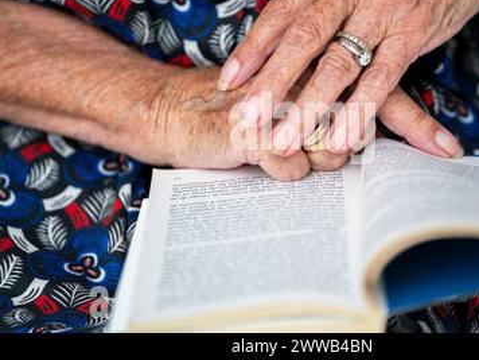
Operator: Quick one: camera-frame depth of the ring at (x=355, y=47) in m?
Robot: 0.569
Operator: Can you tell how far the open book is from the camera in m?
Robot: 0.506
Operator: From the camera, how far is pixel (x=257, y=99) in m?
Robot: 0.548
